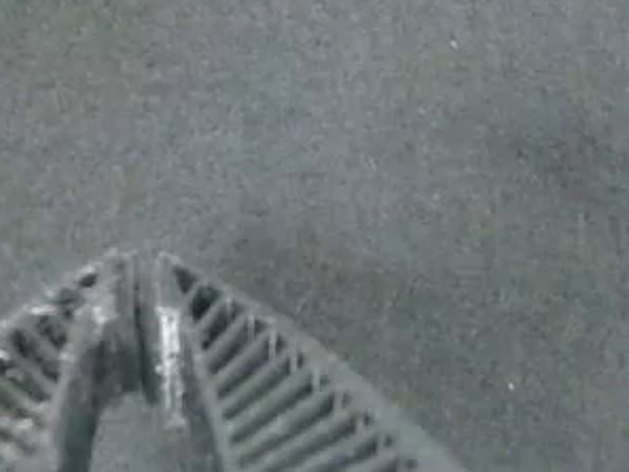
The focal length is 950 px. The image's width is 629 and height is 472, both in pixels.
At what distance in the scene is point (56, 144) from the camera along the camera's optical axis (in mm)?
170

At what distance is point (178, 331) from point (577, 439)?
0.100 m

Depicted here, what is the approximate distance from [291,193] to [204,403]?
0.264ft

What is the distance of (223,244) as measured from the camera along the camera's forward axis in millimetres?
176

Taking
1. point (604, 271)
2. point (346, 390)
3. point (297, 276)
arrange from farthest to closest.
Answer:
1. point (604, 271)
2. point (297, 276)
3. point (346, 390)

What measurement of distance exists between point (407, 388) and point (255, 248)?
3.8 cm

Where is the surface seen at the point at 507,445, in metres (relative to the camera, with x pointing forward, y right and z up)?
(0.185, 0.036, -0.039)

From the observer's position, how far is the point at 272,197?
181mm

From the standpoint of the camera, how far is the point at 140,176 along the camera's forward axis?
0.174 m

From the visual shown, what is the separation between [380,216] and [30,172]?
6.7 cm

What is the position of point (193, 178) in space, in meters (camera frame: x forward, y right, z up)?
(0.177, -0.023, 0.011)

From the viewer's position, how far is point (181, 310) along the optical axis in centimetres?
12.3

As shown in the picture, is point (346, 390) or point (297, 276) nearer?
point (346, 390)

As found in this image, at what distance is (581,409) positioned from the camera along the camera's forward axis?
191 millimetres

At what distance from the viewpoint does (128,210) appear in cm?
17.2

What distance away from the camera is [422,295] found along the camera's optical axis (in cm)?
18.6

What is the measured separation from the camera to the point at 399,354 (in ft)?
0.598

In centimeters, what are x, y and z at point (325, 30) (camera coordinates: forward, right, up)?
(19.3, 0.2, 4.2)

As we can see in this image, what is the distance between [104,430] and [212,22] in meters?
0.080

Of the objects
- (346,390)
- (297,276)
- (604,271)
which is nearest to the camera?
(346,390)

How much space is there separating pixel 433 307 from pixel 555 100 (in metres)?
0.055

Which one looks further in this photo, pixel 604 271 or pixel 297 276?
pixel 604 271
